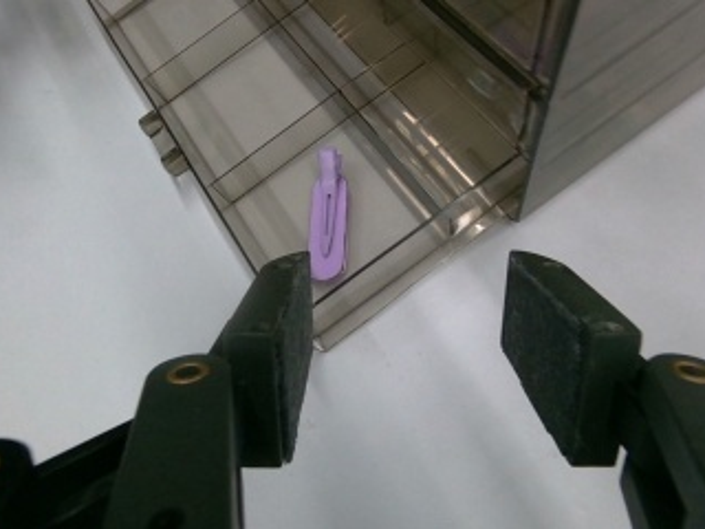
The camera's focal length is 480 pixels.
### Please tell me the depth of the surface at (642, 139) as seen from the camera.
Around 17.9 centimetres.

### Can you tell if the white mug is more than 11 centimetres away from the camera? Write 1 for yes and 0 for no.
The camera can't see the white mug from here.

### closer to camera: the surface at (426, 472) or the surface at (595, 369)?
Closer: the surface at (595, 369)

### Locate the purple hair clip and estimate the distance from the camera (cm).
(329, 217), 19.0 centimetres

